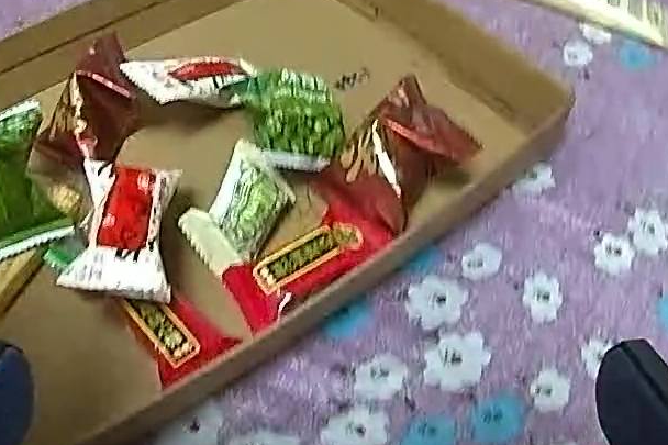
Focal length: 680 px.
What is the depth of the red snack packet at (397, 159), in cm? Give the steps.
Physical size ≈ 5.5 cm
Edges: (350, 208), (443, 112)
Size in pixels = √((443 − 350)² + (208 − 112)²) = 134 px
Distance = focal length × physical size / size in pixels = 680 × 5.5 / 134 = 27.9 cm
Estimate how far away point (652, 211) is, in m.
0.287
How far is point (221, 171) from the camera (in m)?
0.289
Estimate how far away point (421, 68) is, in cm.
34.6
